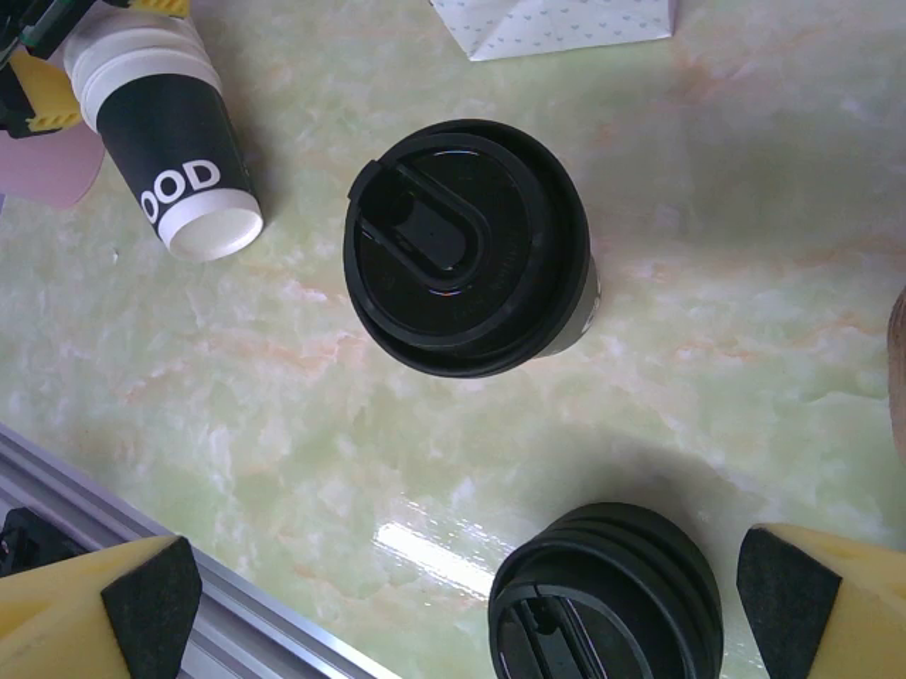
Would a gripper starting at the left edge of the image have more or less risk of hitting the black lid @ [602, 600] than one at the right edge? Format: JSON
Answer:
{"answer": "less"}
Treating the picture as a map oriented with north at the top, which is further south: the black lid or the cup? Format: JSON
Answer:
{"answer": "the black lid"}
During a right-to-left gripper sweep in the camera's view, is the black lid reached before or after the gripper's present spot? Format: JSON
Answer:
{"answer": "before"}
